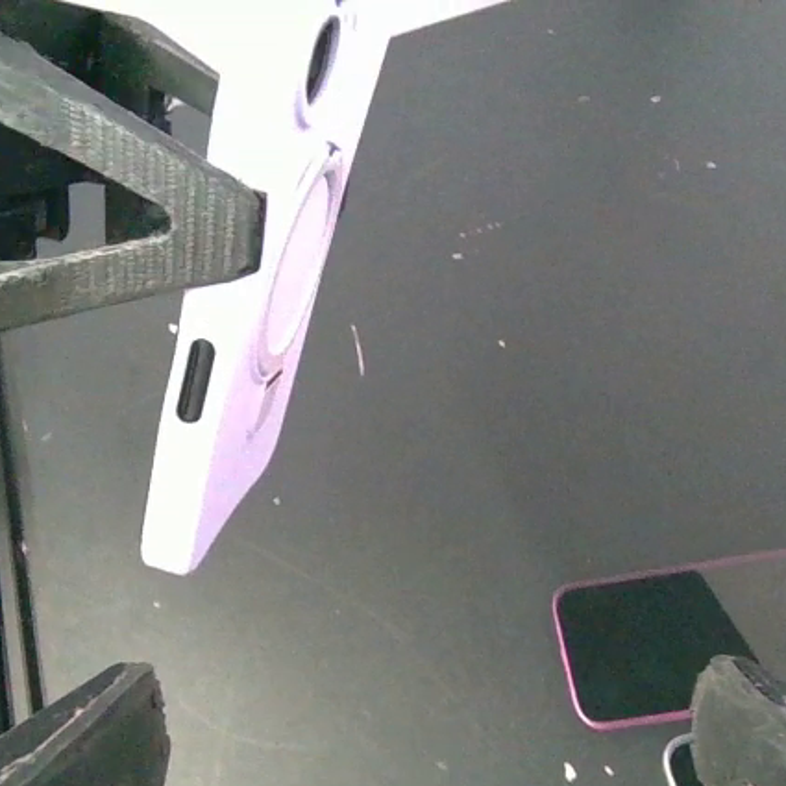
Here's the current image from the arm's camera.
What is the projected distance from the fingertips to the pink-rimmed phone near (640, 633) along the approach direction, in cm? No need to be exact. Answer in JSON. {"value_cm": 21}
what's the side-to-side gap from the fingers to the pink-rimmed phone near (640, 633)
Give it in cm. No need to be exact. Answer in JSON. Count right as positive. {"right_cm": 11}
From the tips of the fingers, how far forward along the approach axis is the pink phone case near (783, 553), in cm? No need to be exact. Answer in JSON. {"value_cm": 24}
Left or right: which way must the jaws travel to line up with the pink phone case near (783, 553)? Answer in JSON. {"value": "right"}
